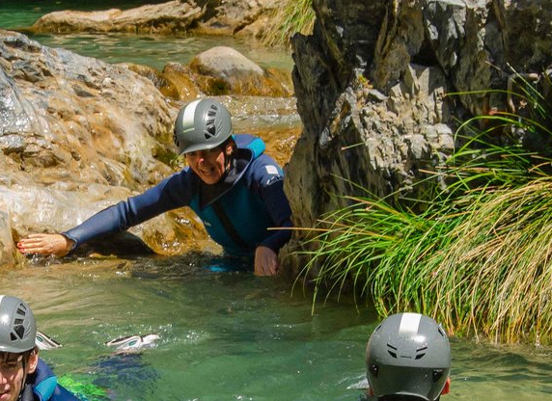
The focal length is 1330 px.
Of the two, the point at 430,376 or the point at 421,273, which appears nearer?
the point at 430,376

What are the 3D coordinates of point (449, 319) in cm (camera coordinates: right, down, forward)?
(97, 67, 753)

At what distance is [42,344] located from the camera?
6477mm

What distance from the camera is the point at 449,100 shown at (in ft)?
27.3

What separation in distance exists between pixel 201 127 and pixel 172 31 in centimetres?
866

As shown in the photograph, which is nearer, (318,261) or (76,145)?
(318,261)

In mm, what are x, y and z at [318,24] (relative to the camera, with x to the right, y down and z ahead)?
(290, -1212, 9297)

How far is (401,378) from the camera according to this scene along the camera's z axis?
5.20 meters

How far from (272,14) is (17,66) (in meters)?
5.52

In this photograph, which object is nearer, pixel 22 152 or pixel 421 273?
pixel 421 273

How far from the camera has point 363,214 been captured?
831 centimetres

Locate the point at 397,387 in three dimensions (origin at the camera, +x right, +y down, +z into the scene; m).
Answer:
(0.47, 0.73, 5.22)

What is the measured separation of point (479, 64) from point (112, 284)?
2818 mm

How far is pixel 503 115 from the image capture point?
26.3 ft

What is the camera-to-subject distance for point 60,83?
458 inches

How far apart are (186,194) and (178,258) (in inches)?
31.2

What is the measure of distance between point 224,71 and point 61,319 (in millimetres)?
5513

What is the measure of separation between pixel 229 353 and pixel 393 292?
1.09 meters

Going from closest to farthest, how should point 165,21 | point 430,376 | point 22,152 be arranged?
point 430,376
point 22,152
point 165,21

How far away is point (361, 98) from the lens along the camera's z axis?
861cm

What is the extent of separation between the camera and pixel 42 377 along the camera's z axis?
20.3 feet

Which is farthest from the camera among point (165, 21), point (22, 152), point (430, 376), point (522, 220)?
point (165, 21)

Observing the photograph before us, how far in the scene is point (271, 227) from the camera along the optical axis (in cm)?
855
